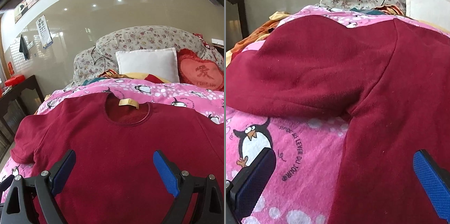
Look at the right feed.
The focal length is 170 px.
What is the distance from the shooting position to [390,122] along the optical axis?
0.457 ft

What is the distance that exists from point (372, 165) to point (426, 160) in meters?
0.048

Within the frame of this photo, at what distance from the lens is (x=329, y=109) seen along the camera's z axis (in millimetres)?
153

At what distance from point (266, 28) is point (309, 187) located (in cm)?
56.7

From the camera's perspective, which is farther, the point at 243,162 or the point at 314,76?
the point at 314,76

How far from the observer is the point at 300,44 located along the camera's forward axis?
0.573ft

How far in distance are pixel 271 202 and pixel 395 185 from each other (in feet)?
0.325

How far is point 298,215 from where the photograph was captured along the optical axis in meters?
0.108

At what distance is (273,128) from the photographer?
150 millimetres

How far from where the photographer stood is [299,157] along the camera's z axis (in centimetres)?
13.7

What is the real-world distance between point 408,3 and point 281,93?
0.698 metres

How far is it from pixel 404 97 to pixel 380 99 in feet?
0.082

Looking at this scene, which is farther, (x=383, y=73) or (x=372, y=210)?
(x=383, y=73)

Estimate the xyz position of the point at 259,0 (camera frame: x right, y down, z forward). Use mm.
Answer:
(-706, -967, 1105)

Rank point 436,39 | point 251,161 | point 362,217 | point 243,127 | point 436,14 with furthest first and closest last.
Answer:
point 436,14 > point 436,39 > point 243,127 > point 251,161 > point 362,217

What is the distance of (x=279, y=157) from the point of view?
0.439 feet

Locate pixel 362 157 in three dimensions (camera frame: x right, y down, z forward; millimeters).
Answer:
(19, 37, 130)

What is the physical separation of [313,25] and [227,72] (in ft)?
0.612

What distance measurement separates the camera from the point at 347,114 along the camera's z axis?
0.160 meters

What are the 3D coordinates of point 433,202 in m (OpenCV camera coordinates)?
(0.053, 0.051, 0.071)

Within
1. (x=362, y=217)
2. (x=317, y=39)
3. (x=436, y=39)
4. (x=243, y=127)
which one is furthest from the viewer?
(x=436, y=39)

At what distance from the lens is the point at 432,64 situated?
6.44 inches
